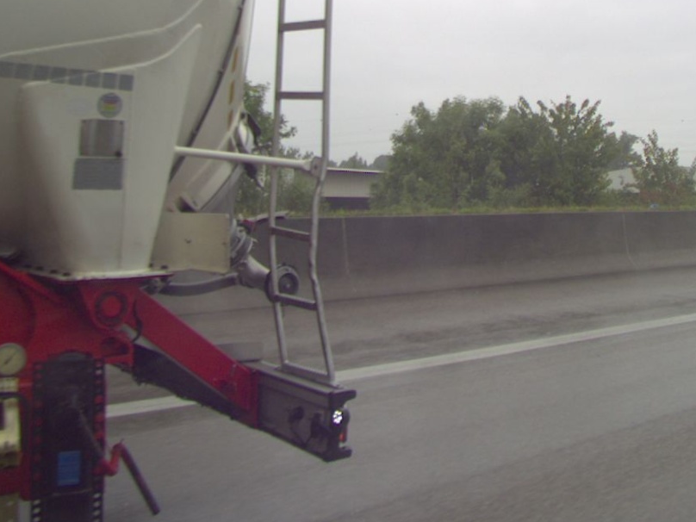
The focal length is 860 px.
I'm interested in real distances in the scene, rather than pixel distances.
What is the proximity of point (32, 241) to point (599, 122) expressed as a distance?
2513 centimetres

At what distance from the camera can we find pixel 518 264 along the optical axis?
14.2 metres

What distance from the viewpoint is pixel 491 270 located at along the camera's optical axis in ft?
45.0

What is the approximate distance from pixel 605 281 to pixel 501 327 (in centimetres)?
547

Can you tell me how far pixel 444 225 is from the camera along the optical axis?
522 inches

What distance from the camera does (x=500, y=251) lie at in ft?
46.0

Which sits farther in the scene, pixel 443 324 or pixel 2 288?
pixel 443 324

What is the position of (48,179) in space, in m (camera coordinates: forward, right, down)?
(2.78, -0.97, -0.26)

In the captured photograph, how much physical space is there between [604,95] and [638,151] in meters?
5.23

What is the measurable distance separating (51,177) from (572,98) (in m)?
26.2

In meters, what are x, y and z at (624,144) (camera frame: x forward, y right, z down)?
(27.00, 8.89, -3.59)

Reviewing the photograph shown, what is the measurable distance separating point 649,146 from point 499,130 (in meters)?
7.68

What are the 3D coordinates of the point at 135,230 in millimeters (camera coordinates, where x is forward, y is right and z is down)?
(3046, -749, -108)

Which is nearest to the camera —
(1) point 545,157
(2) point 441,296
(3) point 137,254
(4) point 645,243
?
(3) point 137,254

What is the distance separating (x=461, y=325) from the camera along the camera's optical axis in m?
9.52

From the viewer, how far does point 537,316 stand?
9.89 m

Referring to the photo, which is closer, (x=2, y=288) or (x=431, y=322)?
(x=2, y=288)

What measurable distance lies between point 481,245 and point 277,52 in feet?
35.9

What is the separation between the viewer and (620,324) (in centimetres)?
944

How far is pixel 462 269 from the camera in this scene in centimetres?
1341

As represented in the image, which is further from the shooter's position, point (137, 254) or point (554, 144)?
point (554, 144)

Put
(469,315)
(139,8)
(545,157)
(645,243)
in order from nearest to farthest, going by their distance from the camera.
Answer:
(139,8)
(469,315)
(645,243)
(545,157)

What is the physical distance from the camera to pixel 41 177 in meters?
2.75
